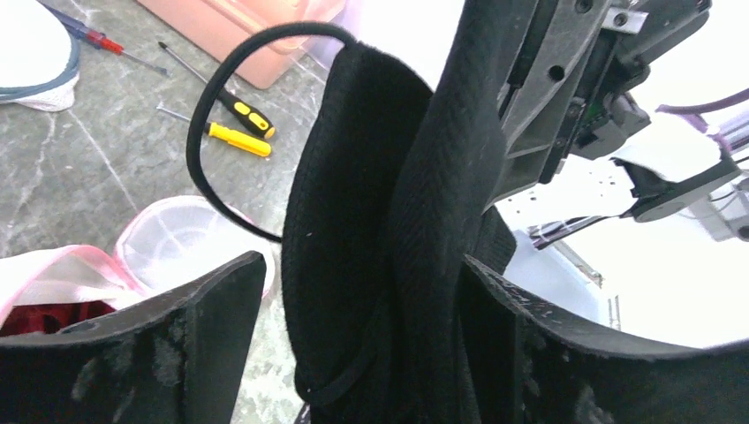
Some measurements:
**How far to go forward till I'm level with the red garment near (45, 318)? (in inches) Answer in a sentence.**
Depth-wise, along the approach, the red garment lies in front of the fingers by 1.5 inches.

**Left or right of the gripper: the red garment? Answer in a sentence.**
The side of the gripper that the red garment is on is the left.

